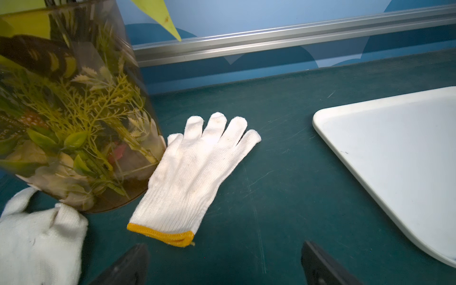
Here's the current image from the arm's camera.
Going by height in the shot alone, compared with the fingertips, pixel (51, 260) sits lower.
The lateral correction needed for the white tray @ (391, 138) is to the right.
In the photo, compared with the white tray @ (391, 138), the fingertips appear lower.
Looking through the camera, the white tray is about 22 cm away.
